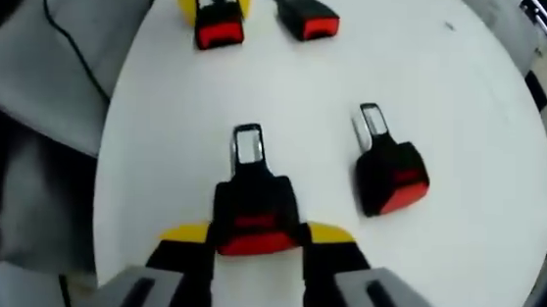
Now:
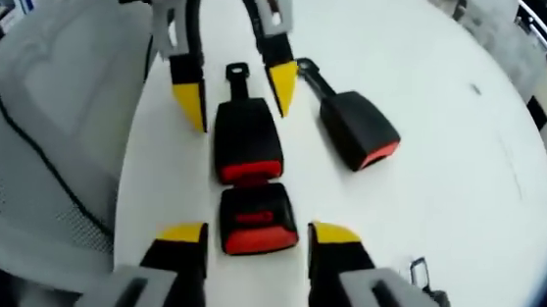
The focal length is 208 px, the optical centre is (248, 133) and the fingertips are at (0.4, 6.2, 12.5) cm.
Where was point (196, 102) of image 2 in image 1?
[193, 6]
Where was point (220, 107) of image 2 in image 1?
[204, 7]
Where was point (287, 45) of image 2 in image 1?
out of view
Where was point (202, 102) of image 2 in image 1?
[197, 7]
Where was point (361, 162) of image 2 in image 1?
[303, 28]
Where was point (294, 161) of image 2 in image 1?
[256, 44]
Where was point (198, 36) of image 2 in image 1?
out of view
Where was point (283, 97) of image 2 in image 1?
[243, 0]
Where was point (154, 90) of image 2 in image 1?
[159, 7]
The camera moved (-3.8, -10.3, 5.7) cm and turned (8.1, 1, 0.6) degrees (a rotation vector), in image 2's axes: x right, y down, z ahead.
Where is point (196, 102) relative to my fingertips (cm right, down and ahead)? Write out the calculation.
Same point in image 1: (193, 6)
Lens distortion: too large to triangulate
Estimated depth: about 15.5 cm
Right of the camera = (x - centre x) * depth / focal length = (196 - 248) * 15.5 / 208 = -3.9 cm
Down from the camera = (y - centre y) * depth / focal length = (102 - 133) * 15.5 / 208 = -2.3 cm
Offset = (right, down, depth) - fingertips = (-3.9, -2.3, 15.5) - (0.4, 6.2, 12.5) = (-4.3, -8.5, 3.0) cm
If I closed now, would that point be between the fingertips? no
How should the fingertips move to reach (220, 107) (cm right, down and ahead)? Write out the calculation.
Same point in image 1: (204, 7)
Lens distortion: too large to triangulate
Estimated depth: about 18.7 cm
Right of the camera = (x - centre x) * depth / focal length = (220 - 248) * 18.7 / 208 = -2.5 cm
Down from the camera = (y - centre y) * depth / focal length = (107 - 133) * 18.7 / 208 = -2.3 cm
Offset = (right, down, depth) - fingertips = (-2.5, -2.3, 18.7) - (0.4, 6.2, 12.5) = (-2.9, -8.5, 6.2) cm
If I closed now, would that point be between the fingertips? no
